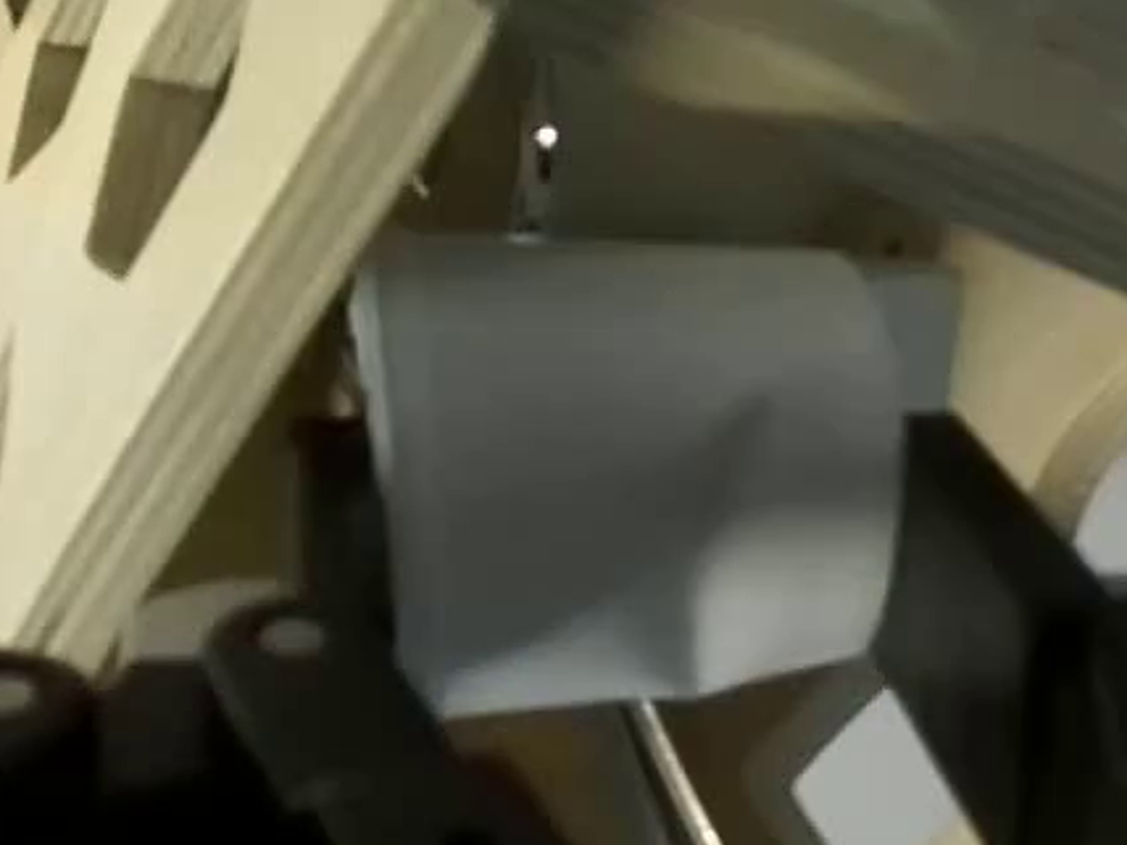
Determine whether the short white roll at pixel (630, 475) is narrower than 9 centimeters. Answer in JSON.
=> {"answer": true}
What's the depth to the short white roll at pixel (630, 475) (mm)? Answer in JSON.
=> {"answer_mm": 157}
